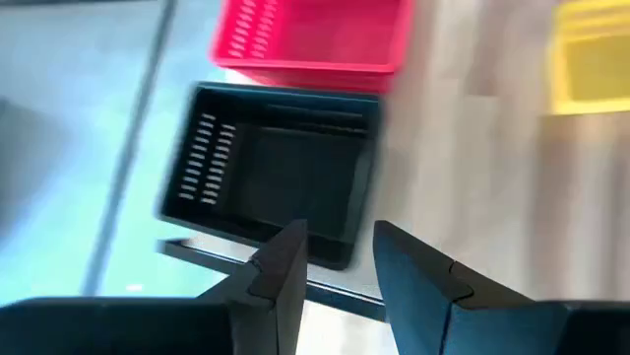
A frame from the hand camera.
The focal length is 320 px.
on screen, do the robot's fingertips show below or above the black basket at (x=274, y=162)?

Below.

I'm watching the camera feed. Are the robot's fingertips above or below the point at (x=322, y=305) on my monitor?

Above.

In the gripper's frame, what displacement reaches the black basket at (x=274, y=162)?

5.0 cm to the left, then 2.8 cm down, then 18.1 cm forward.

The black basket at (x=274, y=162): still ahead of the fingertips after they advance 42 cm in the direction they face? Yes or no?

No.

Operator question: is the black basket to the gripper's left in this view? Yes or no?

Yes.

